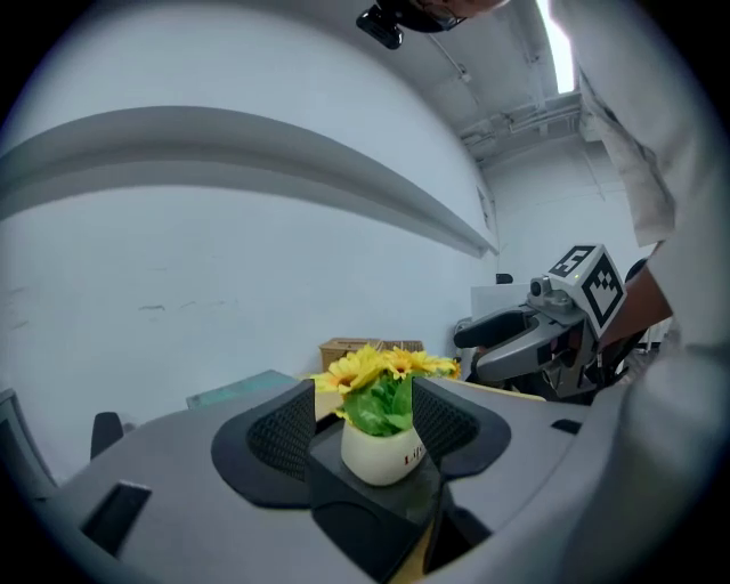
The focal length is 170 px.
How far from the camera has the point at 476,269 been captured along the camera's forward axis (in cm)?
163.4

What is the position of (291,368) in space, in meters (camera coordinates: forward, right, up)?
(0.484, -0.232, -0.235)

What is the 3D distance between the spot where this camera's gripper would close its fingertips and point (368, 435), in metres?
0.116

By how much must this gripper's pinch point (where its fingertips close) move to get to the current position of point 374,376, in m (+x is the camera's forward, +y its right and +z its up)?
(0.075, 0.002, -0.042)

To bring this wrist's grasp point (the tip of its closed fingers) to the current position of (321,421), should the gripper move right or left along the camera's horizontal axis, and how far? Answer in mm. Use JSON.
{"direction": "left", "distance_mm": 85}

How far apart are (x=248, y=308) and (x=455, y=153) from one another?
201.9 cm

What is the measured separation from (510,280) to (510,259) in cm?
31.7

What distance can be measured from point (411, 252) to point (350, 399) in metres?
0.825

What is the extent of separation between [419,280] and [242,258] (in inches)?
32.06

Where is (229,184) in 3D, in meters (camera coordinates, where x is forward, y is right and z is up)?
(0.370, -0.395, 0.317)

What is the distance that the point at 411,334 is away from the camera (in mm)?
865

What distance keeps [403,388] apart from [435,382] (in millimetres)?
114

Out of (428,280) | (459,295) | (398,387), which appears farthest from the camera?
(459,295)

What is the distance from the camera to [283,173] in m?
0.472

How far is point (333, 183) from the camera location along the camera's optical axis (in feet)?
1.946

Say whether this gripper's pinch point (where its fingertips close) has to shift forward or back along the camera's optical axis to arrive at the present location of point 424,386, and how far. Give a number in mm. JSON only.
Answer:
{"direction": "back", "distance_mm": 31}

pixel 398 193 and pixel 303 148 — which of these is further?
pixel 398 193

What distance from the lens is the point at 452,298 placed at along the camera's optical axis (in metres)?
1.195

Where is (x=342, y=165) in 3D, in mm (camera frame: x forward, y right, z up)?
(545, -87, 470)

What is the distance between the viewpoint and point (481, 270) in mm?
1776

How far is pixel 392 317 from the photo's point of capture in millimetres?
777

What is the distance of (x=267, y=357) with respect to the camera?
0.441 metres

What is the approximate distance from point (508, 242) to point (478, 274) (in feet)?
3.534

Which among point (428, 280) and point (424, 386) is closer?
point (424, 386)

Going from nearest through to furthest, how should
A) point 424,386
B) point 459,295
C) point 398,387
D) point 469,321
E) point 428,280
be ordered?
point 424,386
point 398,387
point 428,280
point 469,321
point 459,295

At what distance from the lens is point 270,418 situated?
0.055 metres

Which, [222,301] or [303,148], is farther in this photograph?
[303,148]
